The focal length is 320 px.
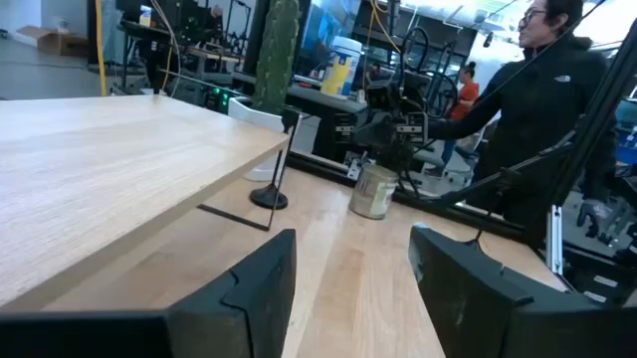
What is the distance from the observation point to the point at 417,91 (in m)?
0.59

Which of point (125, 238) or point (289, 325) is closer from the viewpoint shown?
point (125, 238)

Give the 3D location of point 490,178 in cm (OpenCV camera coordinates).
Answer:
(37.3, -0.9, 70.8)

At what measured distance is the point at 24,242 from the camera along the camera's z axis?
4.91 inches

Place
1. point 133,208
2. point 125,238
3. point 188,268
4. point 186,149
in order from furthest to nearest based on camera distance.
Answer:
point 188,268
point 186,149
point 133,208
point 125,238

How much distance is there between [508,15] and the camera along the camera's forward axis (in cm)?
336.0

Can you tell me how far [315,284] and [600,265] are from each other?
0.72m

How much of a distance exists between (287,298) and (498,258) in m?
0.65

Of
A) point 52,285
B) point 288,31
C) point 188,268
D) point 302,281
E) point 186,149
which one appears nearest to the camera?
point 52,285

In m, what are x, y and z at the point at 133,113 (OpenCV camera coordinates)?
(-0.184, -0.068, 0.315)

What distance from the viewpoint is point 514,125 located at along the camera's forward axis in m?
0.90

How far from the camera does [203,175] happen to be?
23.0 cm

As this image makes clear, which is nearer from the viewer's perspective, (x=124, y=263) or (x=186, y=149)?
(x=186, y=149)

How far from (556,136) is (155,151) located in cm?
93.3

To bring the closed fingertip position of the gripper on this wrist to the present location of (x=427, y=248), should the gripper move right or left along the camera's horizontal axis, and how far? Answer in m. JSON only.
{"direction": "right", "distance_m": 0.020}

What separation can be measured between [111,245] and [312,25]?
3.921ft

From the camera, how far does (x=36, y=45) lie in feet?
13.67

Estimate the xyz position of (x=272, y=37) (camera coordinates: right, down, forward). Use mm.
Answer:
(-90, -267, 590)

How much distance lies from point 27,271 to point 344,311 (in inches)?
11.85

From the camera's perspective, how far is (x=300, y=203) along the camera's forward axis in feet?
1.97

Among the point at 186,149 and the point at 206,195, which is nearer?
the point at 206,195

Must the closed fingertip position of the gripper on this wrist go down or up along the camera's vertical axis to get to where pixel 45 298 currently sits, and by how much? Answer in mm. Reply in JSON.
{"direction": "down", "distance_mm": 22}

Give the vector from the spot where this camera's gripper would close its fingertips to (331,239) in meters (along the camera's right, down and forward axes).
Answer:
(0.007, 0.070, 0.399)

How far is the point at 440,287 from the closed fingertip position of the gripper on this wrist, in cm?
3.4

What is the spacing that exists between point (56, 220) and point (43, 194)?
2.5 centimetres

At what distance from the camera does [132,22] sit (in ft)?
11.30

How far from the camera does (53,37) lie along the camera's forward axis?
417.3cm
